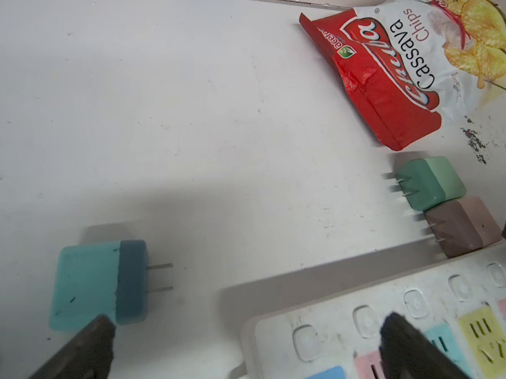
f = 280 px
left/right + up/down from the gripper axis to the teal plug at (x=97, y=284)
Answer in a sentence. To line the gripper up with the teal plug at (x=97, y=284) in its own frame, it should move 7.8 centimeters to the left and 3.4 centimeters down.
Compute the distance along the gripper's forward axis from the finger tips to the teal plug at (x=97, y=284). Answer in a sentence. Along the tool axis, the teal plug at (x=97, y=284) sits beyond the tool tip by 4.9 centimeters.
